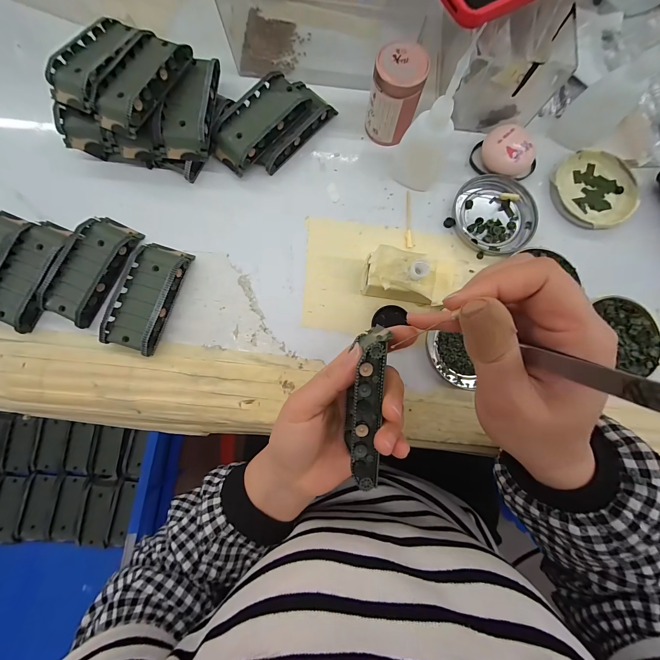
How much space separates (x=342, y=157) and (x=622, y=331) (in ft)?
1.026

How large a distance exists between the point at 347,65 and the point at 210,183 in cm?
19.1

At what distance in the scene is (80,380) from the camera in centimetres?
25.4

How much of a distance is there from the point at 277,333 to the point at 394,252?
0.409 feet

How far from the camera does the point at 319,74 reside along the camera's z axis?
31.1 cm

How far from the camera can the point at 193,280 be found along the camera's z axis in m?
0.278

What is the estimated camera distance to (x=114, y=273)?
265mm

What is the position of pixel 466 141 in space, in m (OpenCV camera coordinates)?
(0.140, -0.193, 0.304)

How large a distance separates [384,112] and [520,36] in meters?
0.173

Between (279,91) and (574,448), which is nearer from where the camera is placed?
(574,448)

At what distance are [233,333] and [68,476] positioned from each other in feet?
1.417

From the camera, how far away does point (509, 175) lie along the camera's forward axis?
29.1 cm

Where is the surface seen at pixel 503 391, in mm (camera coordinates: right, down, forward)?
(83, 29, 142)

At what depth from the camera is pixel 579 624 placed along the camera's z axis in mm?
233

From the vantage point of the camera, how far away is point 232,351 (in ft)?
0.881

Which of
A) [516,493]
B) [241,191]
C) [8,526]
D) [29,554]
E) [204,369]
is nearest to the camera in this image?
[516,493]

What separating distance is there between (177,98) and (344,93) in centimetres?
16.4

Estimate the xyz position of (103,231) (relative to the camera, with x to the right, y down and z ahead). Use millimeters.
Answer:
(-206, -90, 272)

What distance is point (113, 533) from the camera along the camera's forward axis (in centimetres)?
44.4

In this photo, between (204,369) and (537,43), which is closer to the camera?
(204,369)

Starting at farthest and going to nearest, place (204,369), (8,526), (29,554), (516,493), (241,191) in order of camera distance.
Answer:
(29,554)
(8,526)
(241,191)
(204,369)
(516,493)

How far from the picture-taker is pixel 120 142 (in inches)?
10.64
